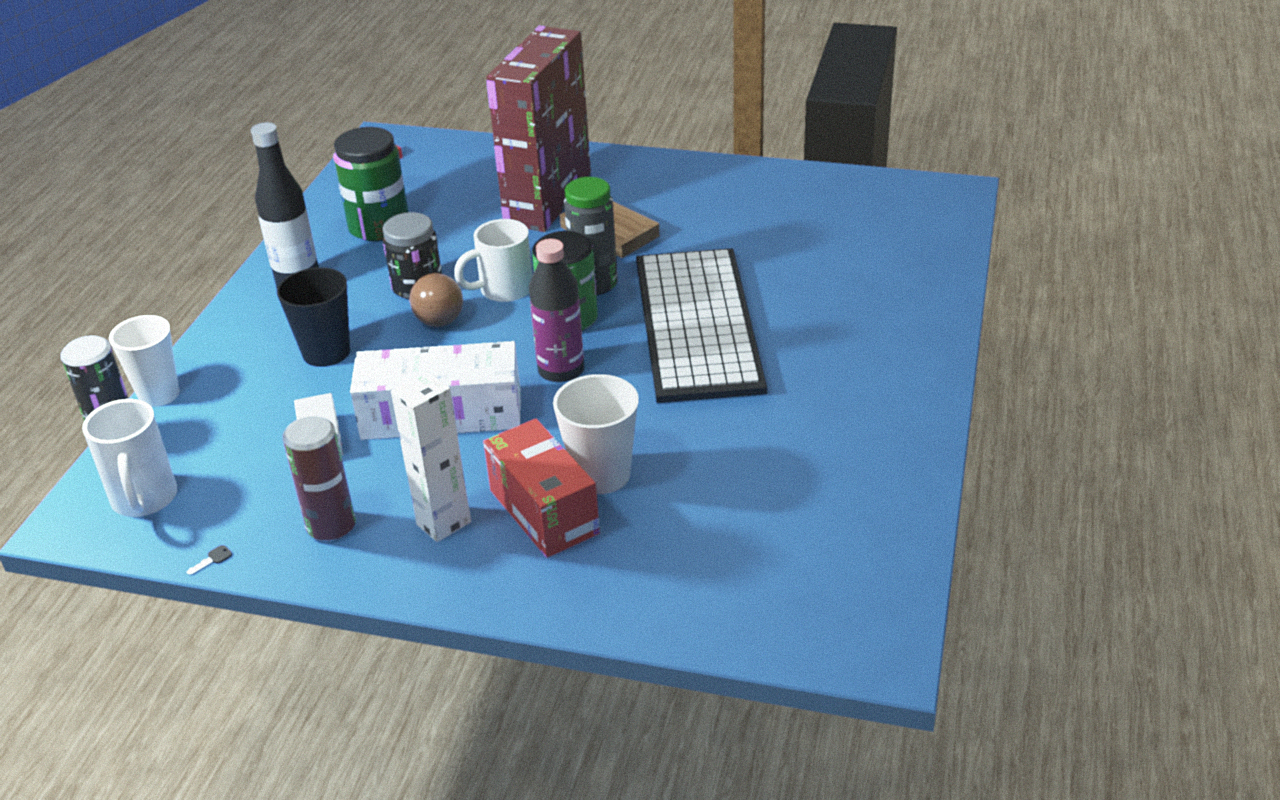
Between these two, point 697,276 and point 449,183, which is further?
point 449,183

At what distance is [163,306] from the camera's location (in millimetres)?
3203

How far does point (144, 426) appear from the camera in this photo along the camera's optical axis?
58.88 inches

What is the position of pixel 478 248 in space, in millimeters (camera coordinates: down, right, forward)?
(-192, -204, 1803)

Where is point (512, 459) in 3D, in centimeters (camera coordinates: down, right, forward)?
(6.2, -13.2, 148.0)

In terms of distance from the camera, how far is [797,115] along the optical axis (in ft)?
12.444

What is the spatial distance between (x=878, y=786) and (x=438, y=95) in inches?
98.66

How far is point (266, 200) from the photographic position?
5.821 ft

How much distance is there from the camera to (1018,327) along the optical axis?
9.877 ft

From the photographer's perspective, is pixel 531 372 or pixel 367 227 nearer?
pixel 531 372

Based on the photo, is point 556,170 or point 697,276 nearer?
point 697,276

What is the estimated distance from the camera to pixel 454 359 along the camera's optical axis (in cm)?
162.5

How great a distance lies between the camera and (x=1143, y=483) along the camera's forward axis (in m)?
2.618

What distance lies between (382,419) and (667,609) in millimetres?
422

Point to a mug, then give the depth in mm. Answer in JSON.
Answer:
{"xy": [130, 459], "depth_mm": 1496}

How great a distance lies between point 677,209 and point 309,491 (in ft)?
2.497

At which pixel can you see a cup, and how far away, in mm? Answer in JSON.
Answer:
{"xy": [320, 321], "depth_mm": 1690}

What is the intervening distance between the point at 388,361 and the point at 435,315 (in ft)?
0.492

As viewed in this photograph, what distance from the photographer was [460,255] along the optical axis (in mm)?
1927
